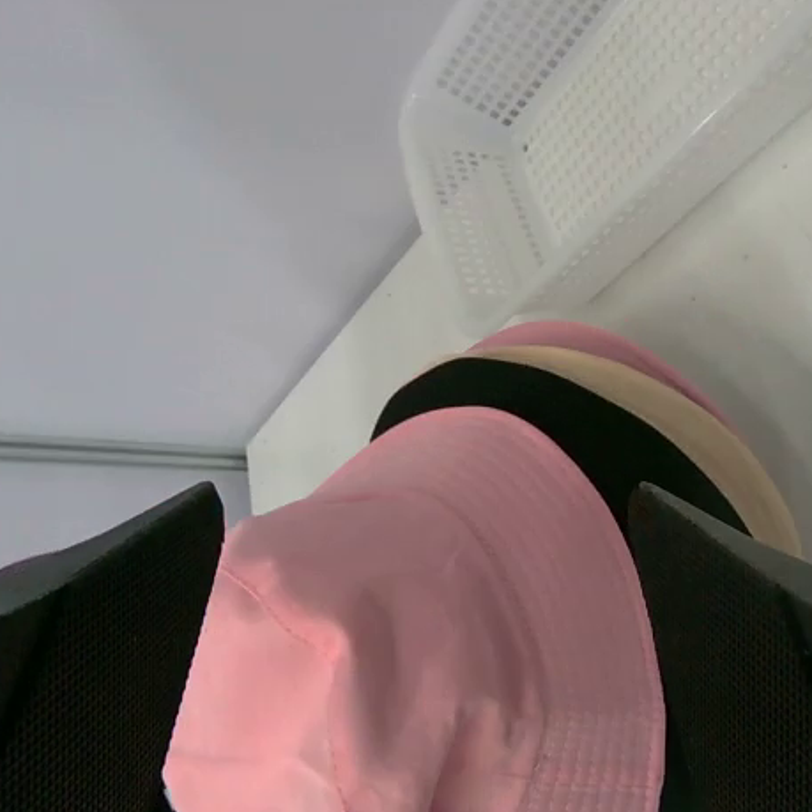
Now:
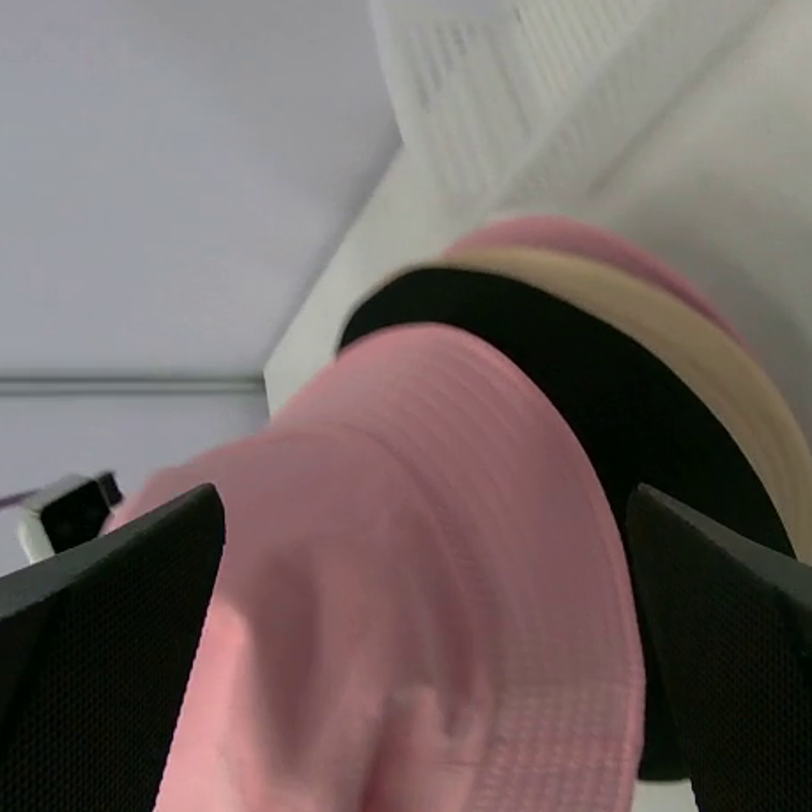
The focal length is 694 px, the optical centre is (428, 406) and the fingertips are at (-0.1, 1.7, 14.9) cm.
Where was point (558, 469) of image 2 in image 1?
[590, 528]
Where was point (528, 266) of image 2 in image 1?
[554, 360]
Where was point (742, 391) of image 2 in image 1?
[741, 473]
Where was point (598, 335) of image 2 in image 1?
[618, 419]
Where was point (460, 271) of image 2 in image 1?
[496, 362]
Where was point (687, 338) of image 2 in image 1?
[690, 425]
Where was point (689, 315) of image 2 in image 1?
[694, 410]
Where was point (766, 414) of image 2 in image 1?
[761, 493]
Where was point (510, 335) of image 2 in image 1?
[544, 416]
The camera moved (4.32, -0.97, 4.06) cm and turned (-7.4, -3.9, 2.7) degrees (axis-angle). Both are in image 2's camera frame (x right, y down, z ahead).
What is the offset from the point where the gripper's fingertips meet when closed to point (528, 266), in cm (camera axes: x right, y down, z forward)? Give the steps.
In image 1: (554, 360)
Lens distortion: small
Without the rotation = (554, 360) rotated by (7.4, 3.9, -2.7) degrees = (602, 260)
Disparity in x = 602 − 528 = 74 px
Pixels from centre = 602 − 428 = 174 px
Depth = (focal length × move right − pixels from centre × move ahead) ÷ disparity = (694 × 4.32 − 174 × 4.06) ÷ 74 = (2998.08 − 706.44) ÷ 74 = 2291.64 ÷ 74 = 31.0 cm
Right of the camera = (x − centre x) × depth ÷ focal length = (528 − 428) × 31.0 ÷ 694 = 4.5 cm
Down from the camera = (y − centre y) × depth ÷ focal length = (266 − 406) × 31.0 ÷ 694 = -6.3 cm
From the fingertips = (right, down, depth) − fingertips = (4.5, -6.3, 31.0) − (-0.1, 1.7, 14.9) = (4.6, -8.0, 16.1) cm
If I closed now, would that point be between the fingertips? no
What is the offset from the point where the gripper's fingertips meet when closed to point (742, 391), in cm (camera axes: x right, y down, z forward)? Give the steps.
In image 1: (741, 473)
Lens distortion: small
Without the rotation = (741, 473) rotated by (7.4, 3.9, -2.7) degrees = (800, 367)
Disparity in x = 800 − 742 = 58 px
Pixels from centre = 800 − 428 = 372 px
Depth = (focal length × move right − pixels from centre × move ahead) ÷ disparity = (694 × 4.32 − 372 × 4.06) ÷ 58 = (2998.08 − 1510.32) ÷ 58 = 1487.76 ÷ 58 = 25.7 cm
Right of the camera ≈ 11.8 cm
Down from the camera ≈ -0.5 cm
From the fingertips = (right, down, depth) − fingertips = (11.8, -0.5, 25.7) − (-0.1, 1.7, 14.9) = (11.9, -2.2, 10.8) cm
If I closed now, would that point be between the fingertips? no
